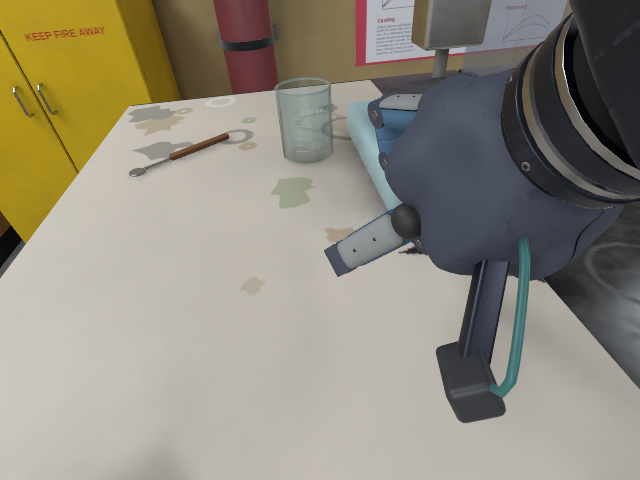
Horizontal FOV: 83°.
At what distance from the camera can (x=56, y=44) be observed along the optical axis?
1254mm

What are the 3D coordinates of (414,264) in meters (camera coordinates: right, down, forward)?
(0.088, 0.023, 0.337)

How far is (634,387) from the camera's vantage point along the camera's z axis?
0.237 m

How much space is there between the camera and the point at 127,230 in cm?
40.6

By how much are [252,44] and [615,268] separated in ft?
5.153

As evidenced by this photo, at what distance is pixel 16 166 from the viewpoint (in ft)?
4.907

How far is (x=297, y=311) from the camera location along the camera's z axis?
0.303 m

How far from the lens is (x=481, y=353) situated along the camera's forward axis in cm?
13.6

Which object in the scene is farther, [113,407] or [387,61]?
[387,61]

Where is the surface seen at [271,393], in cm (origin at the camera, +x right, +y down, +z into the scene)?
(-3.3, 10.6, 24.9)

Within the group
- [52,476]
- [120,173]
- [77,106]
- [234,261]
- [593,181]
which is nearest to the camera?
[593,181]

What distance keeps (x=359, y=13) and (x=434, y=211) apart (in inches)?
76.08

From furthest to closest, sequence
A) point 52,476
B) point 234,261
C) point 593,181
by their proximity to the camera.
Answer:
1. point 234,261
2. point 52,476
3. point 593,181

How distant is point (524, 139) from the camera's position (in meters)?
0.110

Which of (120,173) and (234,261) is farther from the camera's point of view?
(120,173)

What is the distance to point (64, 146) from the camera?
1.483m

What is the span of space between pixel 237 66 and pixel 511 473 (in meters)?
1.708

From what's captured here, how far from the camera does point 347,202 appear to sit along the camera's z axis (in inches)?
16.60

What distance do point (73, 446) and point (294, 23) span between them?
6.262ft

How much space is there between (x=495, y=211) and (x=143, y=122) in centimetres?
68.6

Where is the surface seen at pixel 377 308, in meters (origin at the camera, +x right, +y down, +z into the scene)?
(0.048, 0.057, 0.300)

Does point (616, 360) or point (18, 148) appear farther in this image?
point (18, 148)

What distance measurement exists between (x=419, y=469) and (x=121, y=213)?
0.405 meters
